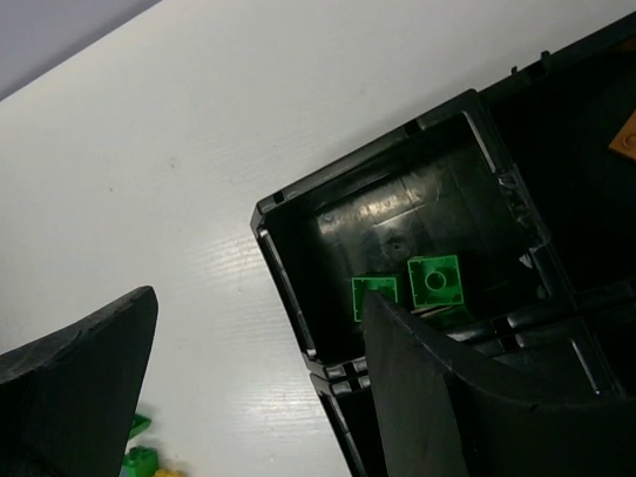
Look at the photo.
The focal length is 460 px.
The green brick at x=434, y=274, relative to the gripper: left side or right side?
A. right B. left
A
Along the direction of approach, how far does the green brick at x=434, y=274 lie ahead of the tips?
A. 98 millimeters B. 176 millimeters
A
